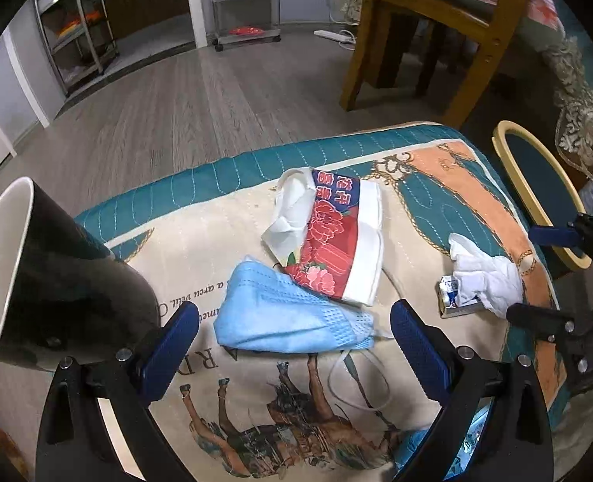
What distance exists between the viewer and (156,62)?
88.7 cm

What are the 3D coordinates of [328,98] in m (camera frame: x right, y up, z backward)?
(0.100, 0.444, -0.649)

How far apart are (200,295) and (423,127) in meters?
0.287

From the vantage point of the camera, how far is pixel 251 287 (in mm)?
118

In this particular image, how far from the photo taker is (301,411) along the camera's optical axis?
4.58 inches

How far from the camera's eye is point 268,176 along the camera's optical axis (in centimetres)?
18.5

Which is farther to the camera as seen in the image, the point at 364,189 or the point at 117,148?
the point at 117,148

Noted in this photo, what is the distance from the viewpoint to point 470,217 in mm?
181

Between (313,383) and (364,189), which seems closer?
(313,383)

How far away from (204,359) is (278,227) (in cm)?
9.4

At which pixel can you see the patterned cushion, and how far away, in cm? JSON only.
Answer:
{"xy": [204, 233], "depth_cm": 16.2}

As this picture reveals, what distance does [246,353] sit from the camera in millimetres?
132

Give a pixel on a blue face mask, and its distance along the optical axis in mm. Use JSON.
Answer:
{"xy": [286, 319], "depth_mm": 114}

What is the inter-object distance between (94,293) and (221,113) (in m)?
0.668

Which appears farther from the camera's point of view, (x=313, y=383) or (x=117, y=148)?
(x=117, y=148)

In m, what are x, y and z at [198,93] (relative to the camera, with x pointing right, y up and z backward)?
(-0.340, 0.510, -0.665)

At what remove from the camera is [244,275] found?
12.2 centimetres

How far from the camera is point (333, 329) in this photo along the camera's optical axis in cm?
11.5

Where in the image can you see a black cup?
[60,280]

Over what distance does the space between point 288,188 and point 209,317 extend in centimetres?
9.7
